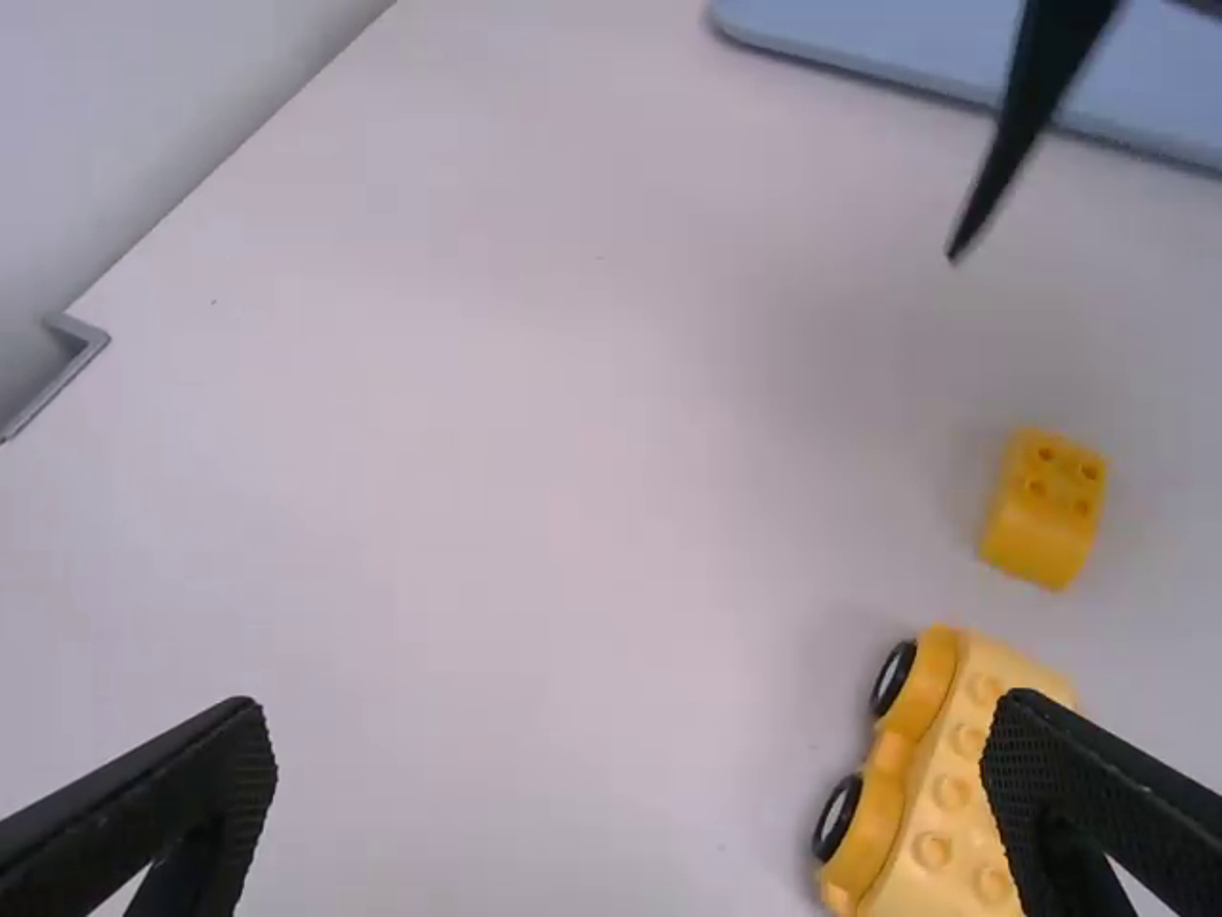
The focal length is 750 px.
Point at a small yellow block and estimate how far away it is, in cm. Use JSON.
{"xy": [1041, 526], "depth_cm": 26.1}
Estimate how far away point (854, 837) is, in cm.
20.4
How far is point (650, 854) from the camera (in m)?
0.229
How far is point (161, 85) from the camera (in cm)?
35.8
